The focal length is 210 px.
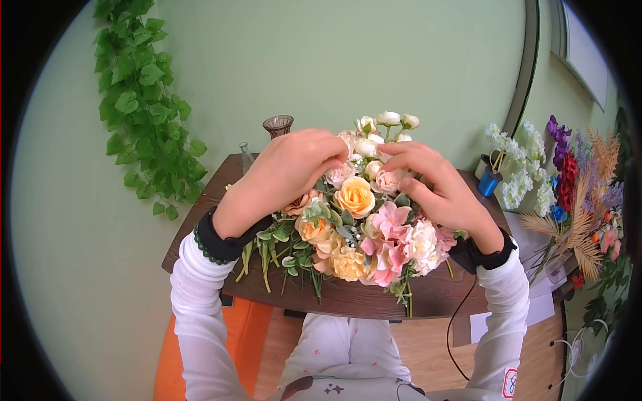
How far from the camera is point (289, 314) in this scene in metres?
1.08

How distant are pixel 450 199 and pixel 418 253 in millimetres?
64

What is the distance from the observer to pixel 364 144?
0.26 meters

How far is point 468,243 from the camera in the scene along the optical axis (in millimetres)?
241

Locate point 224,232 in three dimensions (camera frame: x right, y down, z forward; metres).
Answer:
(-0.102, 0.022, 0.190)

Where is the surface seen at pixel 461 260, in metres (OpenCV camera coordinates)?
(0.199, 0.073, 0.244)

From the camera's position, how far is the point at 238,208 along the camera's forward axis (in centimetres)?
18.5

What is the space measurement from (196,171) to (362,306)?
0.80m

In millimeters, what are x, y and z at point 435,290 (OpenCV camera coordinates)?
(277, 203, 434)

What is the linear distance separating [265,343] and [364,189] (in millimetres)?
1142

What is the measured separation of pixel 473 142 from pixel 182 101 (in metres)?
1.10

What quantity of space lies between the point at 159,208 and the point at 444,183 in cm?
88.5

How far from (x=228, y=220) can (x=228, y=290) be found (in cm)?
37.3

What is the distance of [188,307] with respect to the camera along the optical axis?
0.21 metres

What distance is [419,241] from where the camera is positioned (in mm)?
185

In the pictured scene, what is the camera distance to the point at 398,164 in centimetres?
21.5

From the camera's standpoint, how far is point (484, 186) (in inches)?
24.62

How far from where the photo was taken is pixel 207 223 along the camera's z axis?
19.1 cm
